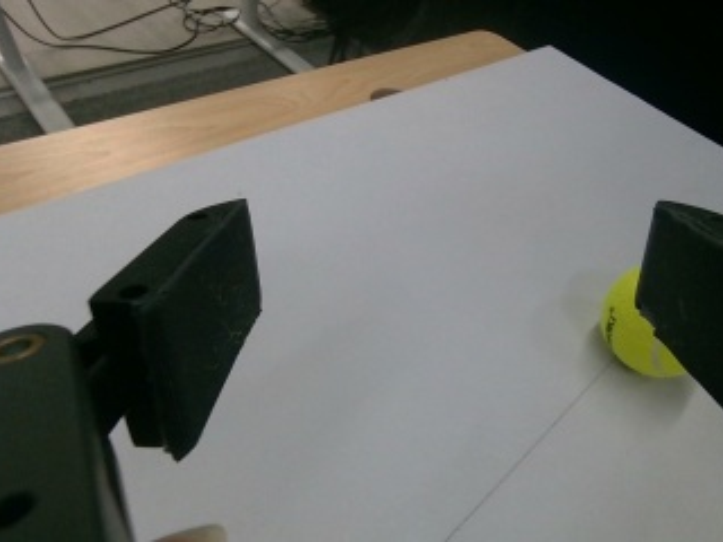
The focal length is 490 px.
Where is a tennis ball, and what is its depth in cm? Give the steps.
Position in the image: (642, 353)
Endpoints: (612, 285), (654, 375)
Size in the image = sqrt((654 - 612)**2 + (375 - 285)**2) = 99 px
Actual size ~ 5.5 cm
Depth = focal length * actual size / size in the image = 490 * 5.5 / 99 = 27.2 cm
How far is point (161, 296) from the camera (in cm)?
6.9
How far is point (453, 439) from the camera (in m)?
0.25
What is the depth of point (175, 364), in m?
0.07
